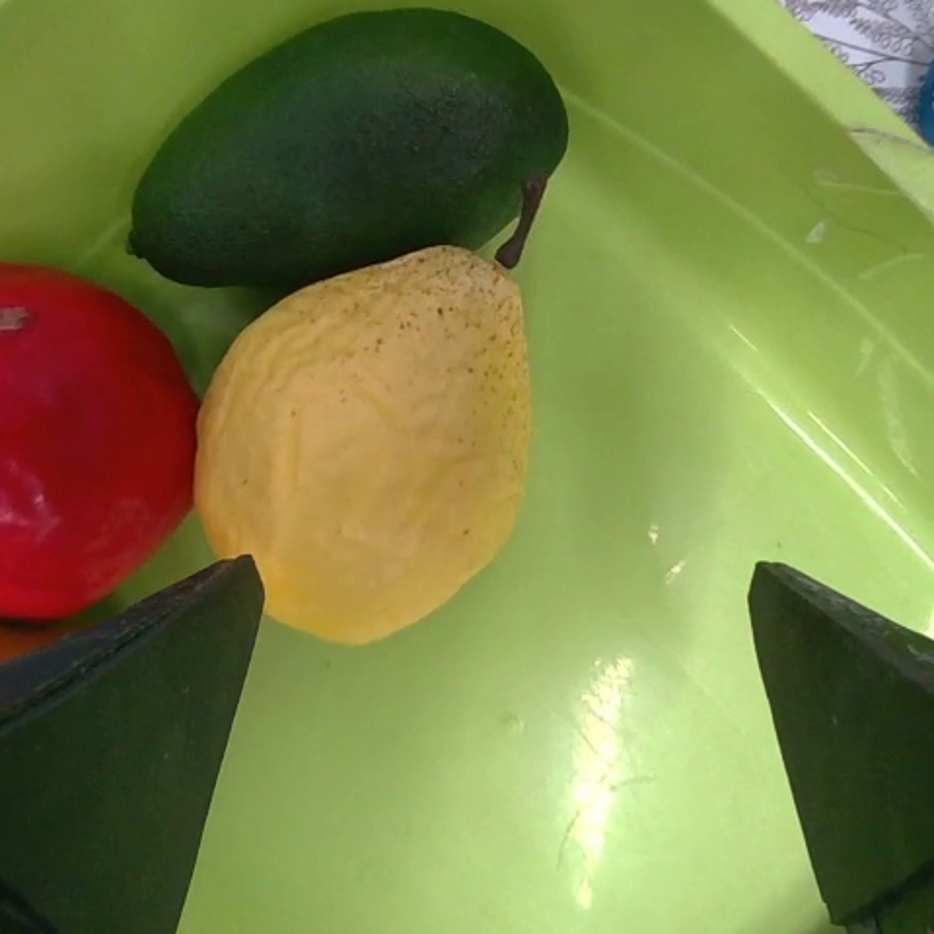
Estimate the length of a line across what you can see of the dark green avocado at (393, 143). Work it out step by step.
Physical size ≈ 9.2 cm
Edges: (145, 173), (567, 123)
Size in the image = √((567 − 145)² + (173 − 123)²) = 425 px
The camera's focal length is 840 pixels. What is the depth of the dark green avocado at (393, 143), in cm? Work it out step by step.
Depth = focal length × physical size / size in the image = 840 × 9.2 / 425 = 18.2 cm
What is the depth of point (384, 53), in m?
0.17
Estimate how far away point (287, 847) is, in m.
0.23
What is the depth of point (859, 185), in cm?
15.2
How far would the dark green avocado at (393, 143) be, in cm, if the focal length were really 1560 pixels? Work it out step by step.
Depth = focal length × physical size / size in the image = 1560 × 9.2 / 425 = 33.8 cm
